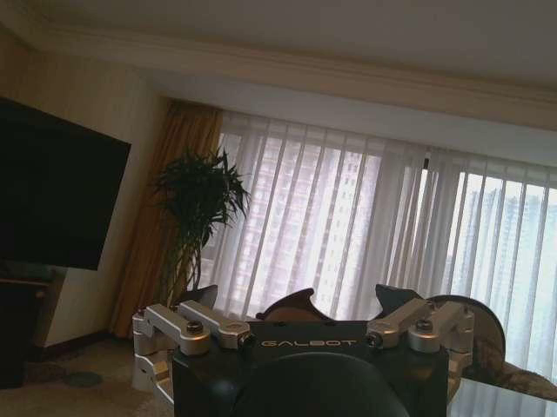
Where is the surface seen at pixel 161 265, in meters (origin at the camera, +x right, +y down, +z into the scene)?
(-1.042, 0.471, 3.006)

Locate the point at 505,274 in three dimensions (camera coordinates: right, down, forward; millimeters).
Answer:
(1926, 533, 2909)

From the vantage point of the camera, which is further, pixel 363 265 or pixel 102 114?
pixel 363 265

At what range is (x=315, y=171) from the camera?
3.166m

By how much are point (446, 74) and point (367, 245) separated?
148.6 centimetres

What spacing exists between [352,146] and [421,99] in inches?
38.31

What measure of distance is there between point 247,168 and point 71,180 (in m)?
1.502

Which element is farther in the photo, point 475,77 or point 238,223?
point 238,223

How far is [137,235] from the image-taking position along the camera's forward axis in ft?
10.103

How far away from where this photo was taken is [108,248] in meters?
2.791

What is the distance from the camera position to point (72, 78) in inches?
100.73

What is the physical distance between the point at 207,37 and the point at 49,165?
133.5 cm

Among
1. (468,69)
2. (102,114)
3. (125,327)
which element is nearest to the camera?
(468,69)

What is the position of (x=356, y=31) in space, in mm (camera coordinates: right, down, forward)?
(441, -1045, 1973)

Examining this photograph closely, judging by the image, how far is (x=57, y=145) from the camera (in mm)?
2136

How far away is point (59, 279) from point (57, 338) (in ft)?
1.460

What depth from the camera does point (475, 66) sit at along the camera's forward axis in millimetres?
2072

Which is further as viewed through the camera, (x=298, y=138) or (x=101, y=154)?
(x=298, y=138)

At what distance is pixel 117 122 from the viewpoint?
2.593 metres

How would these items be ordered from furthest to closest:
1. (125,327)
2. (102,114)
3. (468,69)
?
(125,327) → (102,114) → (468,69)

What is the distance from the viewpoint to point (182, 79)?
2598 mm

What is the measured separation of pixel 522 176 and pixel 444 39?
1807mm

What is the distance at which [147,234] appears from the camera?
10.075 feet
